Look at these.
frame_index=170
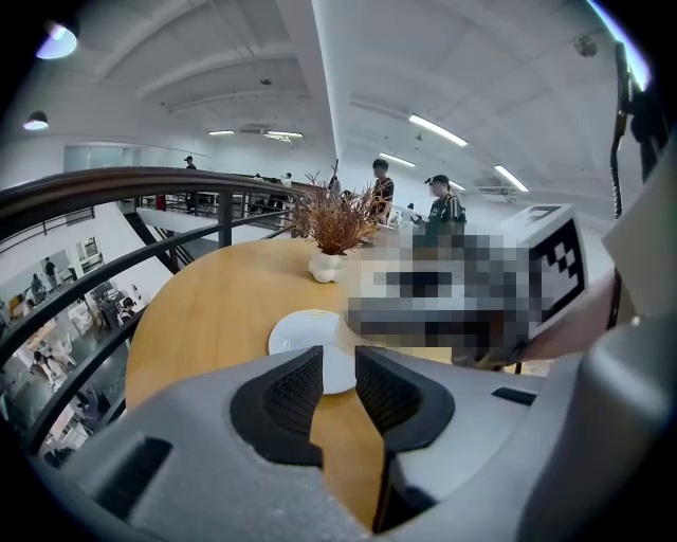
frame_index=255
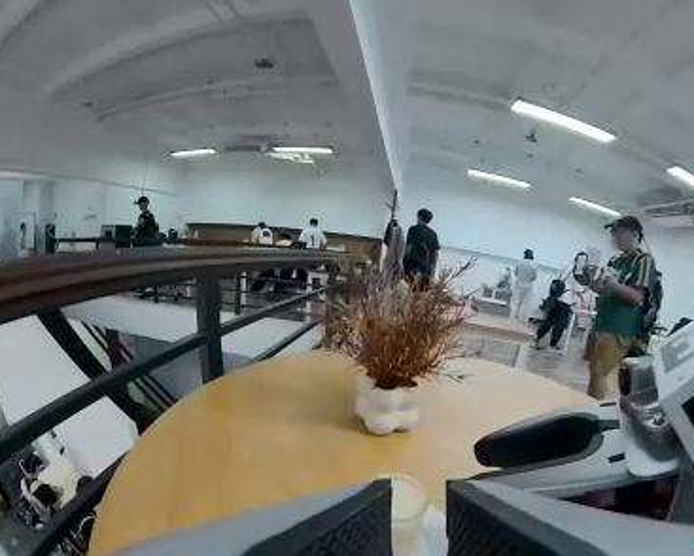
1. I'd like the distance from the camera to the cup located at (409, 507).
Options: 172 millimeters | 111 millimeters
172 millimeters
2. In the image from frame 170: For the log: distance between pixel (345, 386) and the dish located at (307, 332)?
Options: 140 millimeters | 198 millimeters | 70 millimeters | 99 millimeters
99 millimeters
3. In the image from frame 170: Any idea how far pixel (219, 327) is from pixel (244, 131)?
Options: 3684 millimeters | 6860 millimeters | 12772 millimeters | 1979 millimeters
6860 millimeters
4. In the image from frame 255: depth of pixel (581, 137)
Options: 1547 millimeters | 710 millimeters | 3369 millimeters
3369 millimeters
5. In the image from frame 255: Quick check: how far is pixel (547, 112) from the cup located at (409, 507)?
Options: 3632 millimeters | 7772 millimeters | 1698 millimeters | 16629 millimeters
3632 millimeters
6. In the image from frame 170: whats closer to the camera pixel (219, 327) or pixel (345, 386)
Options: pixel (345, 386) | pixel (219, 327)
pixel (345, 386)
